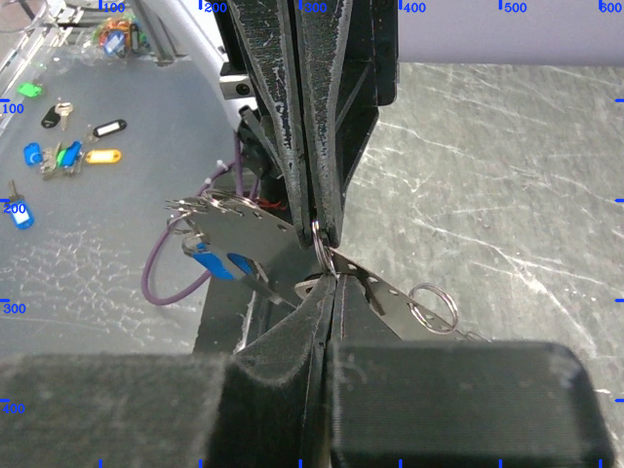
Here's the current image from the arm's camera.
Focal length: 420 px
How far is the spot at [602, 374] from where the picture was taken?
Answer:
It's 41 cm away.
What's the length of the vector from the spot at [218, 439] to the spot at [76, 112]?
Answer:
Looks like 78 cm.
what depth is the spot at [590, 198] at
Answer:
51 cm from the camera.
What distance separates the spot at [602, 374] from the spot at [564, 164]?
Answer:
Approximately 28 cm.
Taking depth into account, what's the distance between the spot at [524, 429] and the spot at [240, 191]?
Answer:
Approximately 52 cm.
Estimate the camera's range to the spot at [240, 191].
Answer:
Depth: 54 cm.
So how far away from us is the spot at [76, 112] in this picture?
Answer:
Approximately 70 cm.
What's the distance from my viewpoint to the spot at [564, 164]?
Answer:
Close to 54 cm.
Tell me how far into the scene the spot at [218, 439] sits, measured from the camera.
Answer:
About 3 cm from the camera.
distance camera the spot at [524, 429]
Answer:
About 3 cm.
